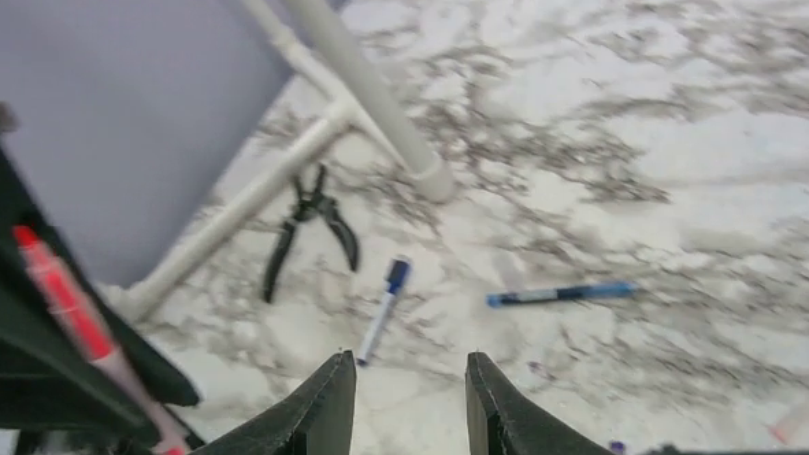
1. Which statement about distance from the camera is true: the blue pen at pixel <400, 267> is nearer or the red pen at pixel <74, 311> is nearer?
The red pen is nearer
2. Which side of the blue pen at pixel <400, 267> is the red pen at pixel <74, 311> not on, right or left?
Right
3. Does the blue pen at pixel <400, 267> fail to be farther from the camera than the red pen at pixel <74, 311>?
No
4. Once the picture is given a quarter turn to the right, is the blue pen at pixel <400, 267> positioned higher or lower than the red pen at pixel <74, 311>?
Lower
